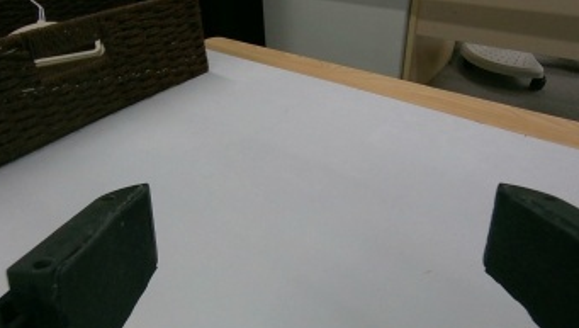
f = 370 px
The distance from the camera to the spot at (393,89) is 20.9 in.
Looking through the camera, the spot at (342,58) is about 67.0 in away.
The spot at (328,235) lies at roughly 11.6 in from the camera.
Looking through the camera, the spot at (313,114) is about 17.7 in away.
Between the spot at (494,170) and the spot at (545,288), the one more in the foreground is the spot at (545,288).
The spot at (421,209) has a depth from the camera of 12.2 in.
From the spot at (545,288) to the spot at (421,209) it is 9.5 in.
